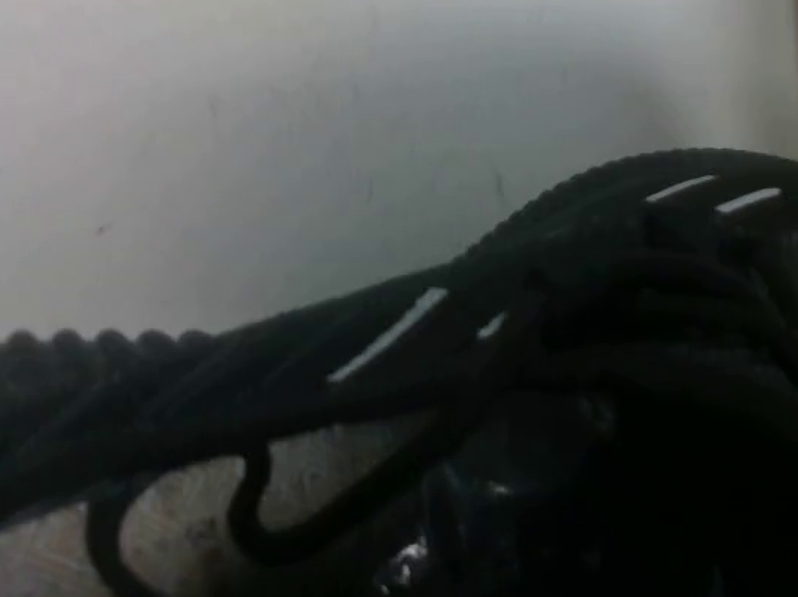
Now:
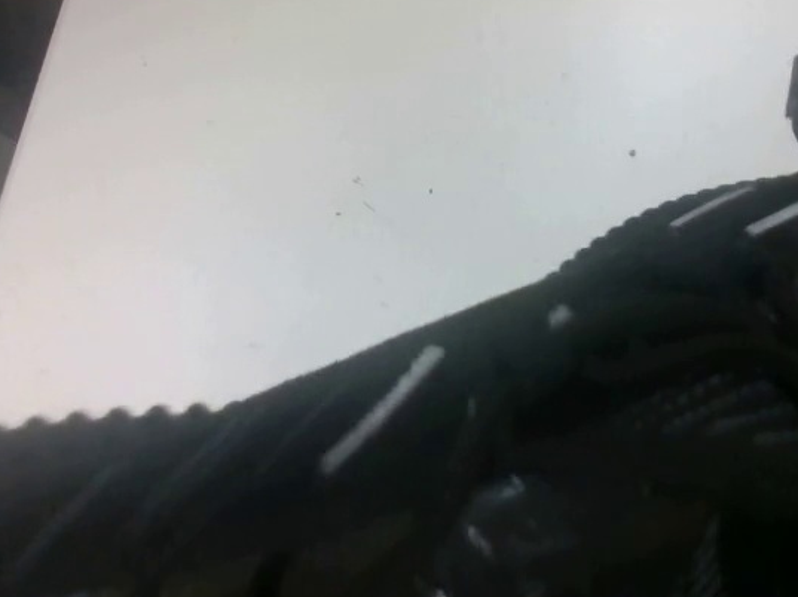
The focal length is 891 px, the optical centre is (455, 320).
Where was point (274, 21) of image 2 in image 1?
out of view
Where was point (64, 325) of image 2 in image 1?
out of view
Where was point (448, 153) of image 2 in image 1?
out of view
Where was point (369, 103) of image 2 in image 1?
out of view
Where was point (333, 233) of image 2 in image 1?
out of view
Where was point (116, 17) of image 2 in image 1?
out of view
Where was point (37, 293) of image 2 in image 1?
out of view
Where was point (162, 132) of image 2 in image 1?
out of view
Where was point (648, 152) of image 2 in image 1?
out of view
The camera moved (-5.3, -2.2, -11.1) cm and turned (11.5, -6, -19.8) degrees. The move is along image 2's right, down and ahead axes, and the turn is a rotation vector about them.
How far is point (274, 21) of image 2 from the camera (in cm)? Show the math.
Same point in image 1: out of view, so can't triangulate
Depth ~ 37.6 cm
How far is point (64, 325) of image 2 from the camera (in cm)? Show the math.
Same point in image 1: out of view, so can't triangulate
Depth ~ 33.4 cm
